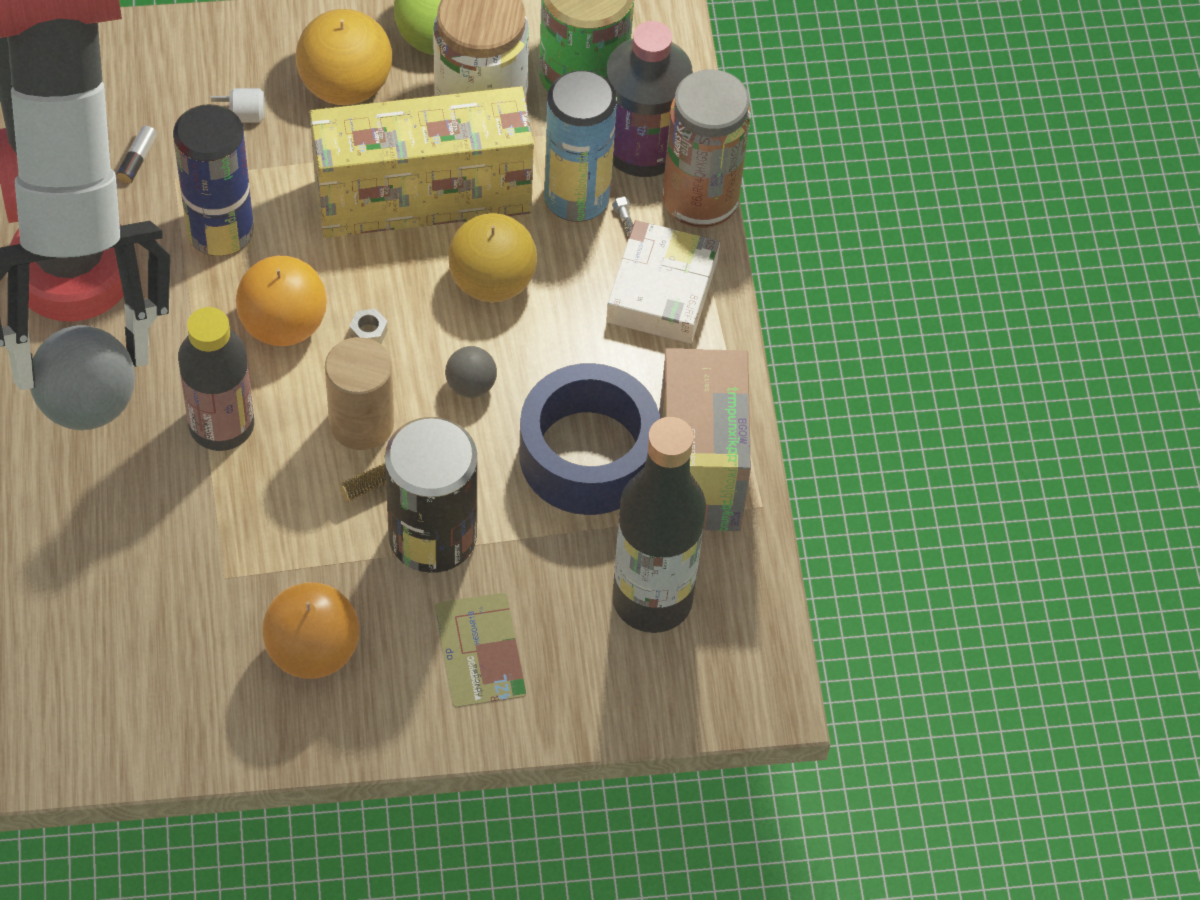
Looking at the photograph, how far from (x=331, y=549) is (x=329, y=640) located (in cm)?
11.8

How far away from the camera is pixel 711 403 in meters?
2.17

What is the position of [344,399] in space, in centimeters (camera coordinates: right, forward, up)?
(-18.9, 218.4, 3.7)

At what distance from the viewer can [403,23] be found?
240.2 cm

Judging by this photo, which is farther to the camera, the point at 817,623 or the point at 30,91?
the point at 817,623

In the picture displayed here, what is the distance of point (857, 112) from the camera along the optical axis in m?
3.32

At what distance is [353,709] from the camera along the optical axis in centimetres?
213.3

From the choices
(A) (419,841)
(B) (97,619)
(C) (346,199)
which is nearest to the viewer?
(B) (97,619)

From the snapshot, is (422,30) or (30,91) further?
(422,30)

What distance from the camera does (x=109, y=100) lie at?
2404mm

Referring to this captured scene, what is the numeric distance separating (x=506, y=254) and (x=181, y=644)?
391 mm

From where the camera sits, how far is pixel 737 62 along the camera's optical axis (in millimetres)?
3351

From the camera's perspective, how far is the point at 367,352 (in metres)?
2.19

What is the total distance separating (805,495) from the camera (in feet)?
10.05

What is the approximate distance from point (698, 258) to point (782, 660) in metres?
0.34

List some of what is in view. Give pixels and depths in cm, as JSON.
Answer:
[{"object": "box", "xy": [662, 281], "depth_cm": 230.0}, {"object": "bottle", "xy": [659, 533], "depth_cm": 205.1}]

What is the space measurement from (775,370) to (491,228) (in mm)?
919

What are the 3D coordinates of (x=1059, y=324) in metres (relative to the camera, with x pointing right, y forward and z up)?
(0.495, 3.185, 0.135)
